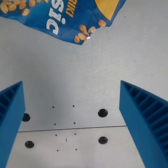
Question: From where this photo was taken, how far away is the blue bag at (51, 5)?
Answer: 0.343 meters.

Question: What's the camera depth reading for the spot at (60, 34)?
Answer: 0.352 meters.

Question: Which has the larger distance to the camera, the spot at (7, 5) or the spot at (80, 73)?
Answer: The spot at (80, 73).

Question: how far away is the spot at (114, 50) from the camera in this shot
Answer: 0.391 meters.

